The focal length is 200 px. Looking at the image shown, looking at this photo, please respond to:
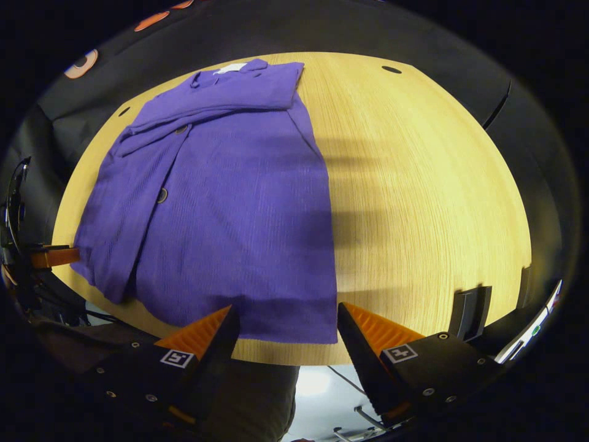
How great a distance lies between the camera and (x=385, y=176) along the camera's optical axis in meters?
0.20

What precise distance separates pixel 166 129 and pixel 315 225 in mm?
274

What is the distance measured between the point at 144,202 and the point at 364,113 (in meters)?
0.33

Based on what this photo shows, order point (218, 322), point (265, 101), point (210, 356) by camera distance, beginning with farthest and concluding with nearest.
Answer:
point (265, 101), point (218, 322), point (210, 356)

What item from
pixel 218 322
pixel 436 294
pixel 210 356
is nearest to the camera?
pixel 210 356

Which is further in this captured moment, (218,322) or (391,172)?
(391,172)

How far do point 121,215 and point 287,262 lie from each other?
223 mm

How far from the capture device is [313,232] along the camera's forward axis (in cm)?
17.4

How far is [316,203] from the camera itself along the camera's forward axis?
0.18 metres

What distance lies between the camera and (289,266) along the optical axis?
16.5cm

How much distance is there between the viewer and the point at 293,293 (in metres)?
0.16

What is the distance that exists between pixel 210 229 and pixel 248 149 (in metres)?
0.11

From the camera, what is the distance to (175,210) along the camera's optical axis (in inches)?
7.15

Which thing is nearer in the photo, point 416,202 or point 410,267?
point 410,267

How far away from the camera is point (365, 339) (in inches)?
3.46

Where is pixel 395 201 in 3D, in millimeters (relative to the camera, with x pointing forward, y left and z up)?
(189, -107, 24)

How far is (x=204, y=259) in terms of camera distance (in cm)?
16.7

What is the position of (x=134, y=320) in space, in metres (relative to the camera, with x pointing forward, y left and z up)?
(0.153, 0.197, -0.139)

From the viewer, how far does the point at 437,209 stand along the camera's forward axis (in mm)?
183

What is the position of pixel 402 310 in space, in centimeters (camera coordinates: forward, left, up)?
(15.4, -10.8, -9.7)

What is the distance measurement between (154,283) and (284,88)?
35.7 centimetres

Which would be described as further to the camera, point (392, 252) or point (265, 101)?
point (265, 101)

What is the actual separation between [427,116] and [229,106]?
0.33m
